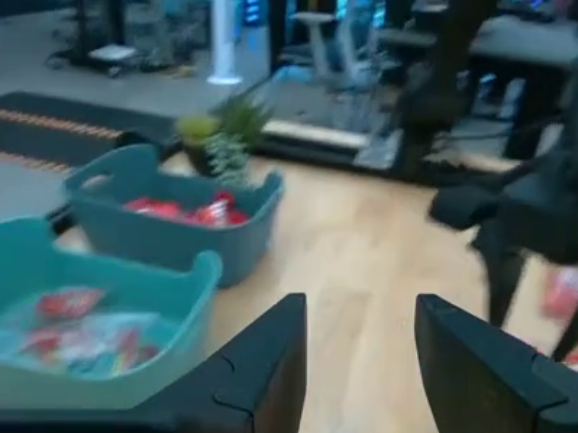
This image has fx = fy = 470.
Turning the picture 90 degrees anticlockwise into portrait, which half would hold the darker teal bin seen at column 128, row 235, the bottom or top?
bottom
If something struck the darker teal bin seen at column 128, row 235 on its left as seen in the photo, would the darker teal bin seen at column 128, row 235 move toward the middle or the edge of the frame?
the middle
